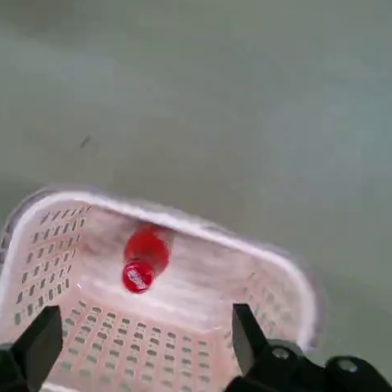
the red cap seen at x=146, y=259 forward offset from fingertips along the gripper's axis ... 20.1 centimetres
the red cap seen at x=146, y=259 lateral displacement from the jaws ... 1.5 centimetres to the left
